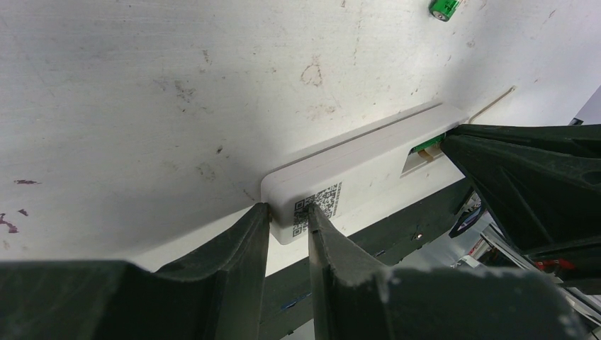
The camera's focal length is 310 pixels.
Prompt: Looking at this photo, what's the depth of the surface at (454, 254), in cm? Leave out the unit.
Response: 70.4

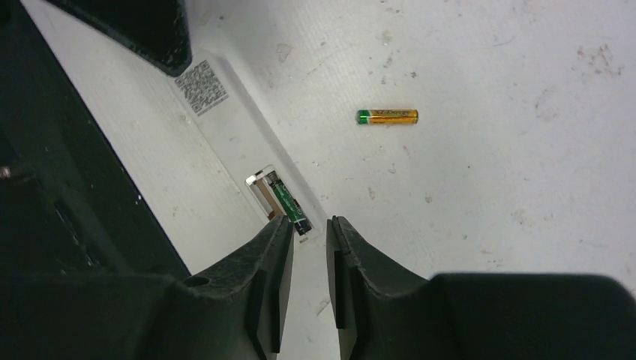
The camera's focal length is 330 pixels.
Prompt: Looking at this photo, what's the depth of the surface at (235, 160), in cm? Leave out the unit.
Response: 22.3

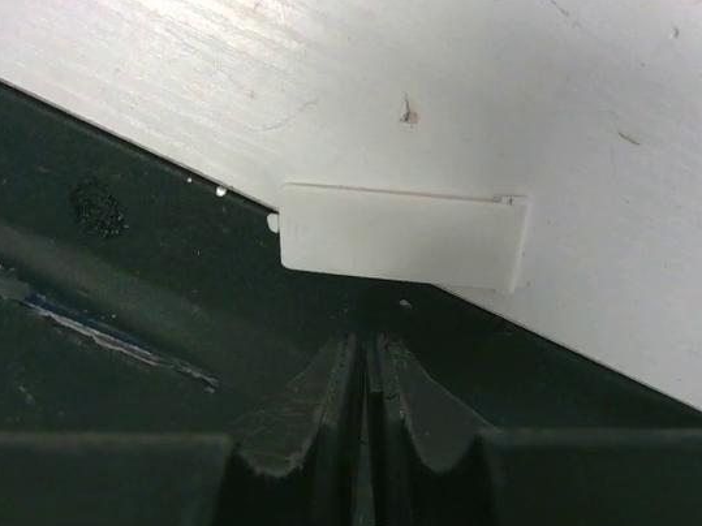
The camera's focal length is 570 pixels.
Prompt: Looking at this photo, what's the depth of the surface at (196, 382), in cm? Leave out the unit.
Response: 17.9

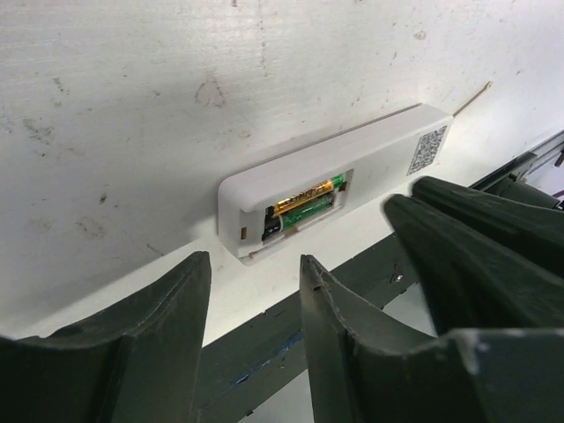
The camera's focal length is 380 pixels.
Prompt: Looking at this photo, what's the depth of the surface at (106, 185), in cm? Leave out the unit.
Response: 11.9

